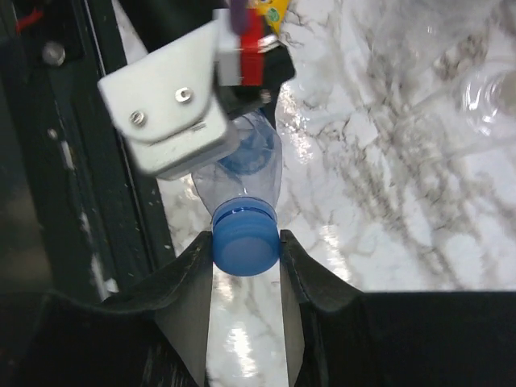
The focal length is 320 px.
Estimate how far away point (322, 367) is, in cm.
6.3
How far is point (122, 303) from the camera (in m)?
0.067
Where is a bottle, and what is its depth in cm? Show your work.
Location: (454, 116)
Opposite edges: (450, 85), (467, 154)
Span in the image = √((467 − 450)² + (154 − 85)²) = 71 px
Real span ≈ 8.5 cm
Depth = focal length × real span ÷ span in the image = 320 × 8.5 ÷ 71 = 38.3 cm
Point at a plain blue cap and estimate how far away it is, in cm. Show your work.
Location: (246, 237)
Opposite edges: (246, 197), (246, 276)
Span in the image = 276 − 197 = 79 px
Real span ≈ 3.6 cm
Depth = focal length × real span ÷ span in the image = 320 × 3.6 ÷ 79 = 14.6 cm
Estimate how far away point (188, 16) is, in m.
0.168
